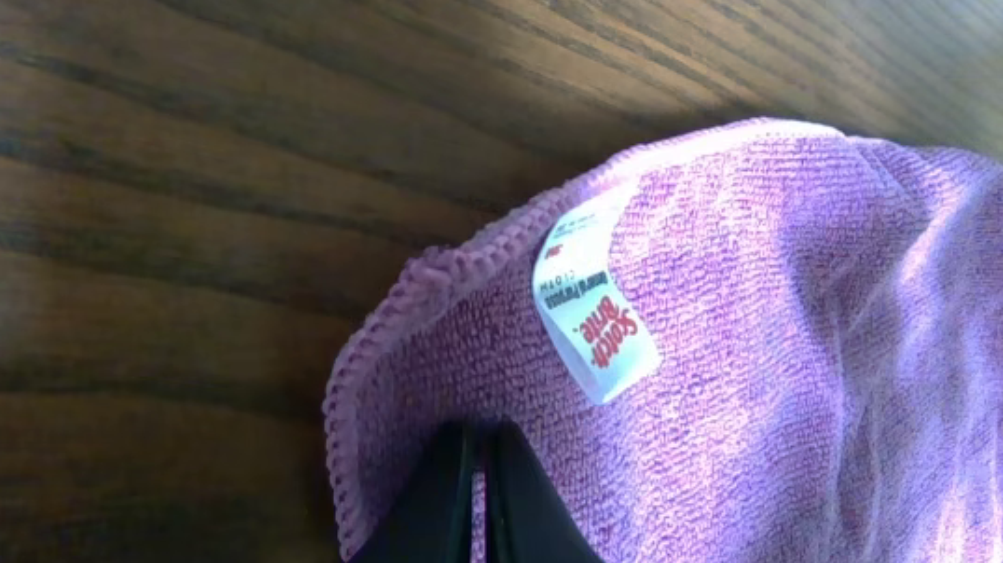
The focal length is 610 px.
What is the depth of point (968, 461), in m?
0.212
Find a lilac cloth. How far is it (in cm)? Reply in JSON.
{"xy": [834, 261], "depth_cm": 15.7}
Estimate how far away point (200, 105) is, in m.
0.076
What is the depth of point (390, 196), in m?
0.092
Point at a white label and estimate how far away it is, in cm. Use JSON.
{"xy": [593, 325], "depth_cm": 10.9}
